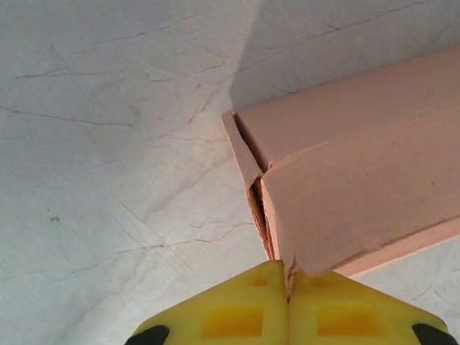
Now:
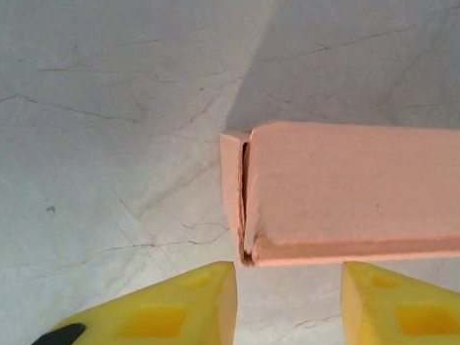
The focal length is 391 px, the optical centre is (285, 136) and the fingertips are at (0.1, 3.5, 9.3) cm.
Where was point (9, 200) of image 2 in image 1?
[10, 214]
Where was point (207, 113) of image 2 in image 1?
[207, 111]
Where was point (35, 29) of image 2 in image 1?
[2, 30]
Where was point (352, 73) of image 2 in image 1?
[366, 57]
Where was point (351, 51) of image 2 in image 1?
[365, 30]
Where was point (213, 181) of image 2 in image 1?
[218, 181]
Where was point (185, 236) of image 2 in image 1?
[194, 235]
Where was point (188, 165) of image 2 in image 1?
[191, 166]
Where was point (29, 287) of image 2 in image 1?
[46, 290]
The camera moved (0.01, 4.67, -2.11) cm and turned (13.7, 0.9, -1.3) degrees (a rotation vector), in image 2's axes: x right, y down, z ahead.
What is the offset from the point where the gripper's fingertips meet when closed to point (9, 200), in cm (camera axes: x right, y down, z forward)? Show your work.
Match in image 1: (10, 214)
Lens distortion: small
Without the rotation = (10, 214) rotated by (-13.7, -0.9, 1.3) degrees = (-25, 313)
Parallax in y = 313 − 200 = 113 px
Pixels from centre = 313 − 136 = 177 px
Depth = (focal length × move down − pixels from centre × move ahead) ÷ parallax = (391 × 4.67 − 177 × (-2.11)) ÷ 113 = (1825.97 − (-373.47)) ÷ 113 = 2199.44 ÷ 113 = 19.5 cm
Right of the camera ≈ -14.0 cm
Down from the camera ≈ 3.3 cm
From the fingertips = (right, down, depth) − fingertips = (-14.0, 3.3, 19.5) − (0.1, 3.5, 9.3) = (-14.1, -0.2, 10.2) cm
If I closed now, would that point be between the fingertips? no
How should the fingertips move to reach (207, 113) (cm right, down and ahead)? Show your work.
Match in image 1: (207, 111)
Lens distortion: small
Without the rotation = (207, 111) rotated by (-13.7, -0.9, 1.3) degrees = (199, 203)
Parallax in y = 203 − 113 = 90 px
Pixels from centre = 203 − 136 = 67 px
Depth = (focal length × move down − pixels from centre × move ahead) ÷ parallax = (391 × 4.67 − 67 × (-2.11)) ÷ 90 = (1825.97 − (-141.37)) ÷ 90 = 1967.34 ÷ 90 = 21.9 cm
Right of the camera = (x − centre x) × depth ÷ focal length = (207 − 285) × 21.9 ÷ 391 = -4.4 cm
Down from the camera = (y − centre y) × depth ÷ focal length = (113 − 136) × 21.9 ÷ 391 = -1.3 cm
From the fingertips = (right, down, depth) − fingertips = (-4.4, -1.3, 21.9) − (0.1, 3.5, 9.3) = (-4.5, -4.8, 12.6) cm
If I closed now, would that point be between the fingertips? no
